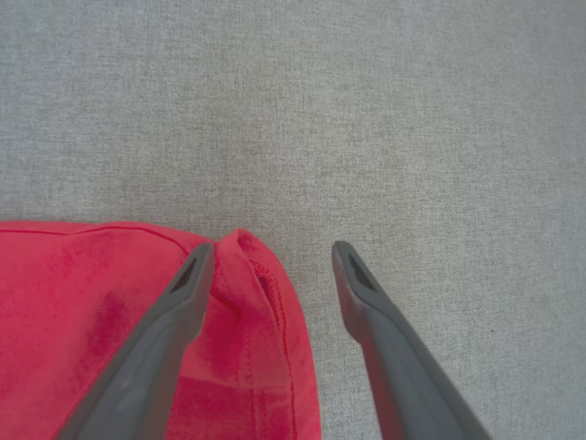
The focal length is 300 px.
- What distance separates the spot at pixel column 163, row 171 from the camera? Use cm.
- ~13.8 centimeters.
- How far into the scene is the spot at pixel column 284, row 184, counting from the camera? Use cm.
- ~14.9 centimeters.
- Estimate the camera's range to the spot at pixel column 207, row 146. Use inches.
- ~5.7 inches.
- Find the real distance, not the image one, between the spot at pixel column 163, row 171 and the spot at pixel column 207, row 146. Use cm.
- ~2.3 centimeters.
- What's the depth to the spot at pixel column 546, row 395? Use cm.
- ~17.3 centimeters.
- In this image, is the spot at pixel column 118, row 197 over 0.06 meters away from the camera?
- Yes.
